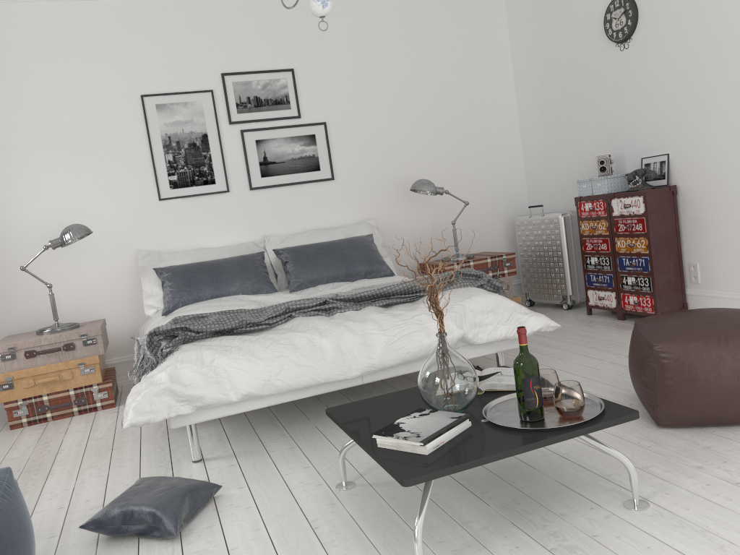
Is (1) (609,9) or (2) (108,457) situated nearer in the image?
(2) (108,457)

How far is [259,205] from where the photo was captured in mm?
5245

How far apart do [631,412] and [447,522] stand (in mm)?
692

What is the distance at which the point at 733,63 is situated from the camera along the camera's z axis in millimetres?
3836

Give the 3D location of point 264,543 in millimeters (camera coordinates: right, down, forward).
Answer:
(-357, 895, 2160)

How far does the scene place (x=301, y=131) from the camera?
533cm

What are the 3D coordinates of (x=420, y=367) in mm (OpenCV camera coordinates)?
(258, 462, 3294)

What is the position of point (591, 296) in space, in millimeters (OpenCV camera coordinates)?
(1727, 149, 4997)

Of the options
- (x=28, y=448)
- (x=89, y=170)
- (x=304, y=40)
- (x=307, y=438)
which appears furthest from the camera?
(x=304, y=40)

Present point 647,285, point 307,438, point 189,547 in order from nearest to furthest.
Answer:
1. point 189,547
2. point 307,438
3. point 647,285

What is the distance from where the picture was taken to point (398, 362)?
3.15 m

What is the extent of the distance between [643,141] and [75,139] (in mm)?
4161

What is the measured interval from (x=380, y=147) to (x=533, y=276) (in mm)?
1759

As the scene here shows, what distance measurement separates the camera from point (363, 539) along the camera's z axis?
2.09 m

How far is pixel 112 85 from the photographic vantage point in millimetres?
4836

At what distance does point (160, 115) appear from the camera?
16.3 ft

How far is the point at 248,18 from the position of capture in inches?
203

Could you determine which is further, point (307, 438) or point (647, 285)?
point (647, 285)

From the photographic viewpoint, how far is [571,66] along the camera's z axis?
17.0ft

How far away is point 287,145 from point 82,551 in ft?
12.0

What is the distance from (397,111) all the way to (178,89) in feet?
6.05

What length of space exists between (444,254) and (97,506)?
12.5 feet

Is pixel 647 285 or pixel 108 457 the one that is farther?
pixel 647 285
